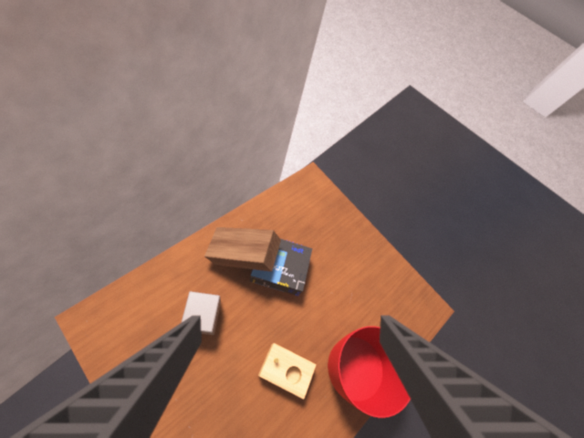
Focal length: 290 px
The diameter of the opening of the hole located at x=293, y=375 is 0.021 metres.
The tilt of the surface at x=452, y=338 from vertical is 90 degrees.
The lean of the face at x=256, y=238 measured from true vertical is 59 degrees.
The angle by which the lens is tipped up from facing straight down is 28 degrees.
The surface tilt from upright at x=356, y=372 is 90 degrees.
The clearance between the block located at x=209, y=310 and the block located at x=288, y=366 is 0.075 metres.
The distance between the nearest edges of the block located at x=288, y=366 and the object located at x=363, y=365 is 0.018 metres.
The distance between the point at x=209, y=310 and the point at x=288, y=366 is 0.122 metres.
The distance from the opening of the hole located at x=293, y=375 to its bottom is 0.015 metres.
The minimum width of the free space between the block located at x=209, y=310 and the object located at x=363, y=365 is 0.152 metres.
